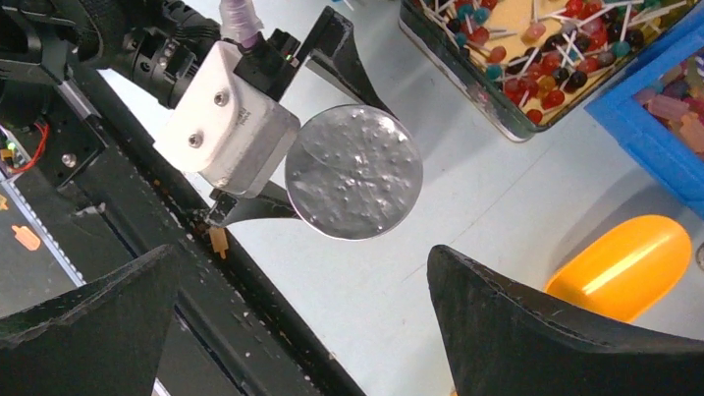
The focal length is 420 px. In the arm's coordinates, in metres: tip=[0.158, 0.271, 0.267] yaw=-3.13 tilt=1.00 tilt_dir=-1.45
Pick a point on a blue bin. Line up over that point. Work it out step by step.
Blue bin: pixel (662, 154)
Going straight down, the gripper lands at: (351, 250)
Gap right in the image ≈ 0.243 m
Gap up in the image ≈ 0.072 m
Image right, in the arm's axes = (cos(yaw), sin(yaw)) = (cos(-3.13), sin(-3.13)) = (-1.000, -0.012)
Image up, in the arm's axes = (-sin(yaw), cos(yaw)) = (0.012, -1.000)
Move = gap right × image right + gap up × image up = 0.243 × (-1.000, -0.012) + 0.072 × (0.012, -1.000) = (-0.242, -0.075) m
Goal = tip + move = (0.158, 0.271) + (-0.242, -0.075) = (-0.084, 0.196) m
Length of the move = √((-0.242)² + (-0.075)²) = 0.253 m
Lined up already (within 0.02 m)? 0.253 ≥ 0.02, so no
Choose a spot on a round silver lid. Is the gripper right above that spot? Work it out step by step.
Round silver lid: pixel (352, 160)
Going straight down, the gripper lands at: (351, 250)
Gap right in the image ≈ 0.012 m
Gap up in the image ≈ 0.057 m
Image right, in the arm's axes = (cos(yaw), sin(yaw)) = (cos(-3.13), sin(-3.13)) = (-1.000, -0.012)
Image up, in the arm's axes = (-sin(yaw), cos(yaw)) = (0.012, -1.000)
Move = gap right × image right + gap up × image up = 0.012 × (-1.000, -0.012) + 0.057 × (0.012, -1.000) = (-0.011, -0.057) m
Goal = tip + move = (0.158, 0.271) + (-0.011, -0.057) = (0.147, 0.214) m
Length of the move = √((-0.011)² + (-0.057)²) = 0.058 m
Lined up (within 0.02 m)? 0.058 ≥ 0.02, so no
